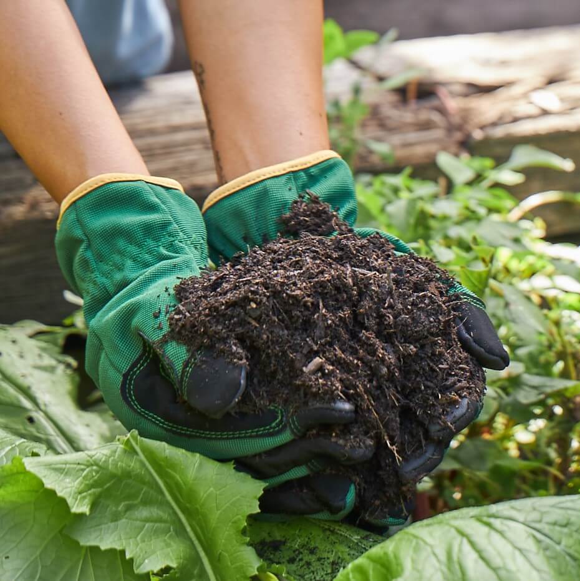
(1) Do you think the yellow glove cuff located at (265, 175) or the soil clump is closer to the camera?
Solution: soil clump
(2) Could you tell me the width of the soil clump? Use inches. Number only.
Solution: 5.9
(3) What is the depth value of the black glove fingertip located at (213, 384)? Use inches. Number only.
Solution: 23.0
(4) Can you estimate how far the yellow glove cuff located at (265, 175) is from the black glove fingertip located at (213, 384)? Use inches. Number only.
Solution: 6.8
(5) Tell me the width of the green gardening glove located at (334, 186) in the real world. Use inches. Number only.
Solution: 3.9
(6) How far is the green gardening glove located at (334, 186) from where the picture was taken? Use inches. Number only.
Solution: 28.3
